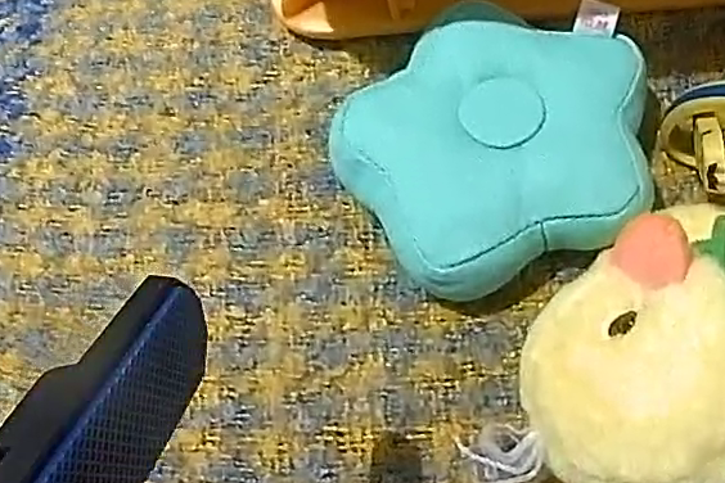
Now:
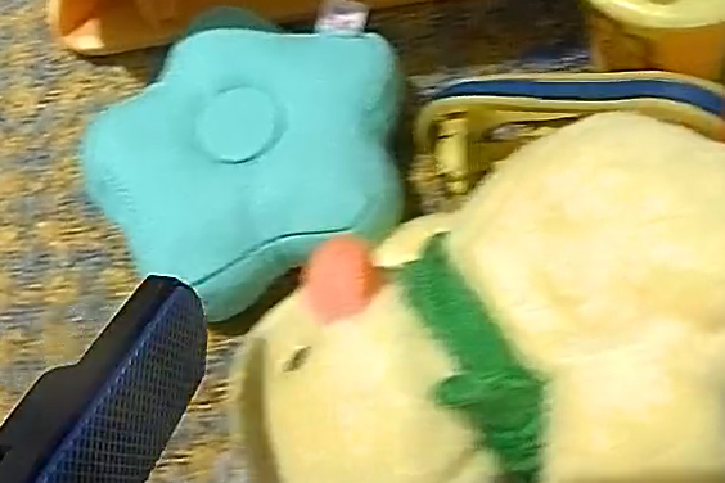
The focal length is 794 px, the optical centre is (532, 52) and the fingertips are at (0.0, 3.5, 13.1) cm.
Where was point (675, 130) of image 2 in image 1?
out of view
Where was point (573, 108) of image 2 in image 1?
out of view
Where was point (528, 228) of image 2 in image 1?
out of view
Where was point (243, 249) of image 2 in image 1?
[512, 230]
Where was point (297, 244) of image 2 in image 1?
[562, 227]
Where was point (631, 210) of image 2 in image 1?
out of view
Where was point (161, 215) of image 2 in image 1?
[424, 195]
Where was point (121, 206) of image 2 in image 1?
[379, 185]
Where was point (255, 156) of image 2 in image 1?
[520, 143]
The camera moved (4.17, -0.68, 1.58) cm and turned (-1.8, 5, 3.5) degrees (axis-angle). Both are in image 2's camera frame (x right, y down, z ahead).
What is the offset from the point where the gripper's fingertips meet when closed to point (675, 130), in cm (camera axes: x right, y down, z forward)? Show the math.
Match in image 1: out of view, so can't triangulate
Estimated depth ≈ 12.8 cm
Right of the camera = (x − centre x) × depth ÷ focal length = (675 − 532) × 12.8 ÷ 794 = 2.3 cm
Down from the camera = (y − centre y) × depth ÷ focal length = (130 − 52) × 12.8 ÷ 794 = 1.3 cm
From the fingertips = (right, down, depth) − fingertips = (2.3, 1.3, 12.8) − (0.0, 3.5, 13.1) = (2.3, -2.2, -0.3) cm
Would closing now pinch that exact spot? no
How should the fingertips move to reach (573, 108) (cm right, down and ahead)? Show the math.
Match in image 1: out of view, so can't triangulate
Estimated depth ≈ 15.3 cm
Right of the camera = (x − centre x) × depth ÷ focal length = (573 − 532) × 15.3 ÷ 794 = 0.8 cm
Down from the camera = (y − centre y) × depth ÷ focal length = (108 − 52) × 15.3 ÷ 794 = 1.1 cm
From the fingertips = (right, down, depth) − fingertips = (0.8, 1.1, 15.3) − (0.0, 3.5, 13.1) = (0.8, -2.4, 2.2) cm
Would closing now pinch that exact spot? no
